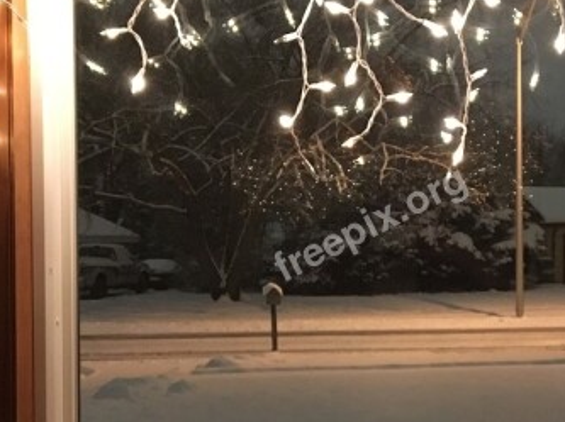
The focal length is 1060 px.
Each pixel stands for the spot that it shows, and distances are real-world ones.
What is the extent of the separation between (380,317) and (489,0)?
0.75 m

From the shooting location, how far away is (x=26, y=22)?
207 cm

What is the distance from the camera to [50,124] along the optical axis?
214cm

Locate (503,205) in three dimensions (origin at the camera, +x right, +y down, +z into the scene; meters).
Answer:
(0.48, -0.01, 2.31)

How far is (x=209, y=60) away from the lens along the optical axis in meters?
2.37

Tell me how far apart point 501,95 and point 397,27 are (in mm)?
265

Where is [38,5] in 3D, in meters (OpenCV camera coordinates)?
(-0.46, -0.39, 2.13)

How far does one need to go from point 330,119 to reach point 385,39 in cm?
21

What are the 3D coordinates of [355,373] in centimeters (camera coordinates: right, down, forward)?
(17, 38, 249)

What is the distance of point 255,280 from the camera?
2.41m

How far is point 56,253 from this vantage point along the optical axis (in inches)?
84.7

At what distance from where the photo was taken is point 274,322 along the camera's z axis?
2.44 metres

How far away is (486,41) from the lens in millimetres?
2260

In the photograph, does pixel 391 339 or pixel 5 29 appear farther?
pixel 391 339

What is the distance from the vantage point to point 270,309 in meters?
2.43

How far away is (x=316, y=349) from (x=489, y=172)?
1.91ft

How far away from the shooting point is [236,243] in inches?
94.5

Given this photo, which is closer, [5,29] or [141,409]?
[5,29]

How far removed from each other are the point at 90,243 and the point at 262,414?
1.91 ft

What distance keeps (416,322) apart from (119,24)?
925 mm
